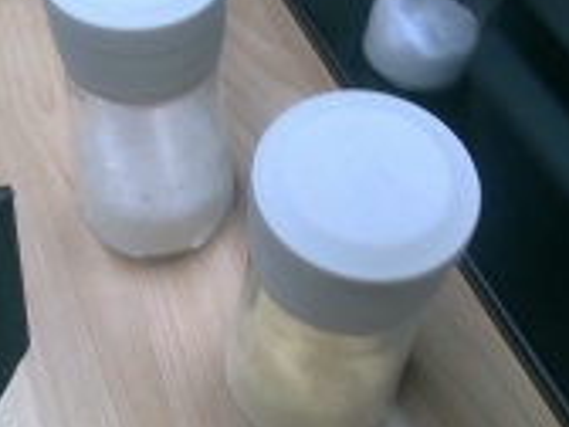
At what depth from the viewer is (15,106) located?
0.35 m

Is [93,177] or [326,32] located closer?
[93,177]

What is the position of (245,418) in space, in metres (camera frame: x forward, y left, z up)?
(0.279, 0.015, -0.076)

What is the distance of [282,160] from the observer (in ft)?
0.59

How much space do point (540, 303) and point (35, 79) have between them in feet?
0.84

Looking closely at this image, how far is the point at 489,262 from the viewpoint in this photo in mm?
314

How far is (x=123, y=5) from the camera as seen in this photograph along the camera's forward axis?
0.20 m

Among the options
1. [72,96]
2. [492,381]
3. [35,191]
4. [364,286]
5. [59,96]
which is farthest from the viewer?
[59,96]

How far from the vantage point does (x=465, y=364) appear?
11.75 inches

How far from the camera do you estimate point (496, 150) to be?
347mm

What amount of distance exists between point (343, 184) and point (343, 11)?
0.767 feet

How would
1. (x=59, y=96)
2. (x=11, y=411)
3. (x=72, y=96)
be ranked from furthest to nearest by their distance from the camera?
(x=59, y=96)
(x=11, y=411)
(x=72, y=96)

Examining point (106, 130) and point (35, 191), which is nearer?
point (106, 130)

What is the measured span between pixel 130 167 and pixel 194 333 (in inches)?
3.02

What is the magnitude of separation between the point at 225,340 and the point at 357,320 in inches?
4.73

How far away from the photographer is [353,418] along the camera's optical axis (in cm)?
24.9

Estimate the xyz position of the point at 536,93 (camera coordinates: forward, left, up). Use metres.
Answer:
(0.370, -0.127, 0.061)

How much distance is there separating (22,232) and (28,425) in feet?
0.27

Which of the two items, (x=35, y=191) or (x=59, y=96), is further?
(x=59, y=96)

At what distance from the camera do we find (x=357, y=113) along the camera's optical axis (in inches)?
7.42

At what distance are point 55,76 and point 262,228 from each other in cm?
22.8

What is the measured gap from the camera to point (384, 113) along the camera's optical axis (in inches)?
7.45

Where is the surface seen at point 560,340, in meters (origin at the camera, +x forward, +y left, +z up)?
(0.298, -0.110, -0.050)
